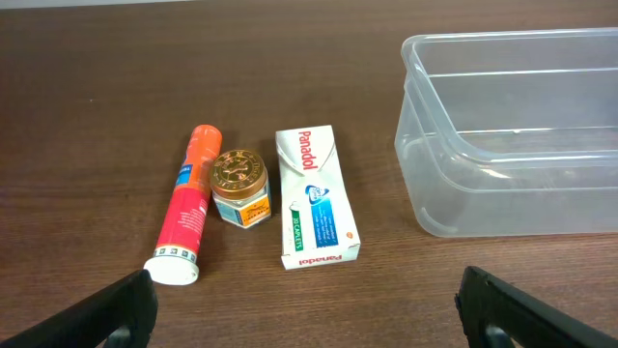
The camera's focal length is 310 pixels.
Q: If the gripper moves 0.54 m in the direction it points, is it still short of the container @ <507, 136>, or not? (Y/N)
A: N
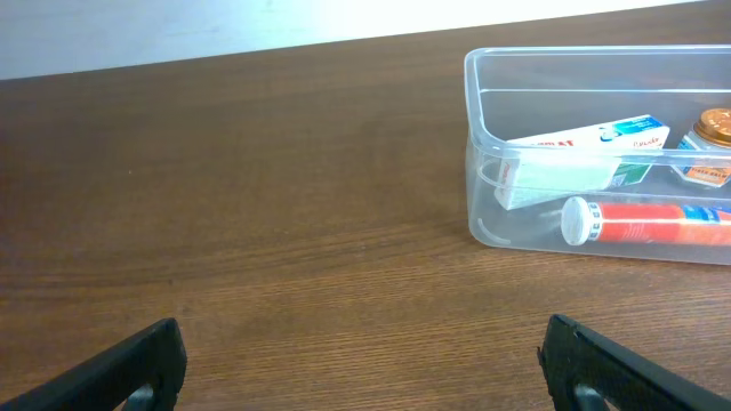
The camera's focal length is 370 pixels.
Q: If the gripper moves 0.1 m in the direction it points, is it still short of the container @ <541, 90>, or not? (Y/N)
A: Y
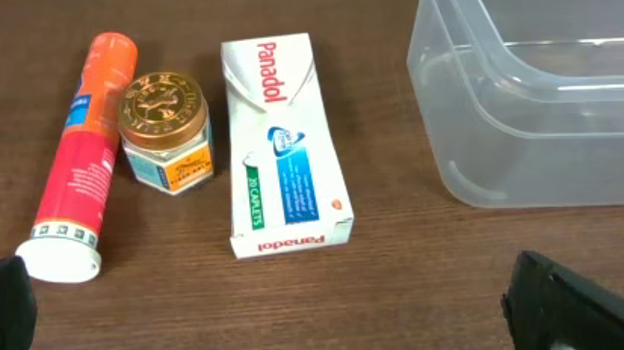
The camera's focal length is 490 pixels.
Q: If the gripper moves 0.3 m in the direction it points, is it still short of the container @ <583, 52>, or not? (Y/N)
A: N
